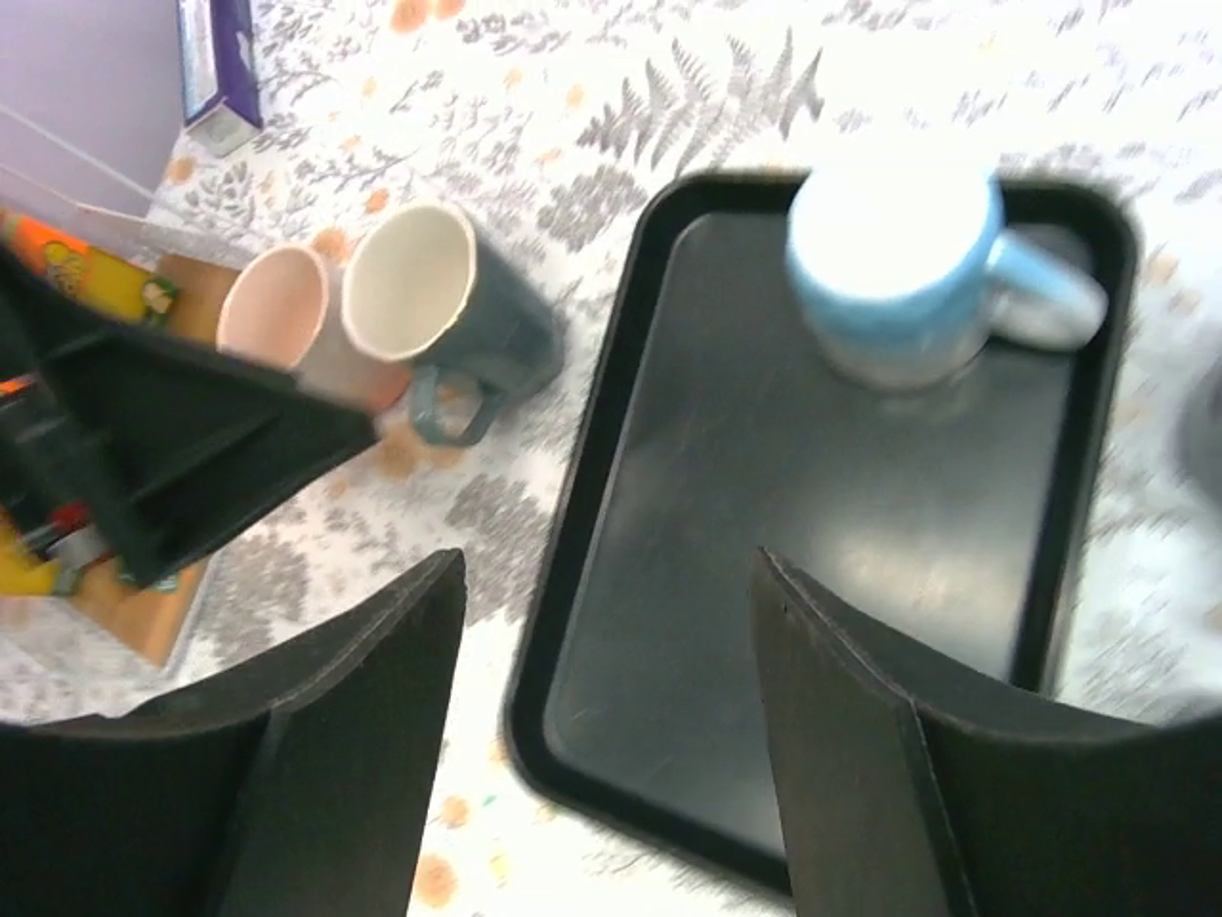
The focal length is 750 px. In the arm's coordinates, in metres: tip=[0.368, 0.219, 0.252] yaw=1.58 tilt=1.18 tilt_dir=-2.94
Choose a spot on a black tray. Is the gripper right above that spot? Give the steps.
Black tray: pixel (936, 505)
Going straight down, the gripper lands at: (822, 624)
Error right in the picture ≈ 0.055 m
Error up in the picture ≈ 0.052 m
Picture right, in the arm's axes = (cos(yaw), sin(yaw)) = (cos(1.58), sin(1.58)) = (-0.009, 1.000)
Picture up, in the arm's axes = (-sin(yaw), cos(yaw)) = (-1.000, -0.009)
Move = error right · picture right + error up · picture up = 0.055 · (-0.009, 1.000) + 0.052 · (-1.000, -0.009) = (-0.052, 0.055) m
Target = tip + move = (0.368, 0.219) + (-0.052, 0.055) = (0.316, 0.274) m
Length of the move = √((-0.052)² + 0.055²) = 0.076 m
Lined up (within 0.02 m)? 0.076 ≥ 0.02, so no
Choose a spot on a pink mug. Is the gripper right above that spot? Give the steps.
Pink mug: pixel (281, 323)
Going straight down, the gripper lands at: (822, 624)
Error right in the picture ≈ -0.307 m
Error up in the picture ≈ 0.187 m
Picture right, in the arm's axes = (cos(yaw), sin(yaw)) = (cos(1.58), sin(1.58)) = (-0.009, 1.000)
Picture up, in the arm's axes = (-sin(yaw), cos(yaw)) = (-1.000, -0.009)
Move = error right · picture right + error up · picture up = -0.307 · (-0.009, 1.000) + 0.187 · (-1.000, -0.009) = (-0.184, -0.309) m
Target = tip + move = (0.368, 0.219) + (-0.184, -0.309) = (0.184, -0.090) m
Length of the move = √((-0.184)² + (-0.309)²) = 0.360 m
Lined up (within 0.02 m)? 0.360 ≥ 0.02, so no
